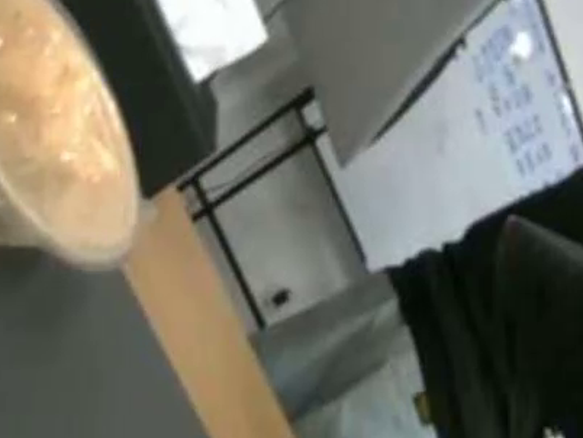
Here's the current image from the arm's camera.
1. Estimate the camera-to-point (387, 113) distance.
roughly 1.89m
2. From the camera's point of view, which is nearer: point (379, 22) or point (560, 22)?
point (379, 22)
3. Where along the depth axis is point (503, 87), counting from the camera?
roughly 2.91m
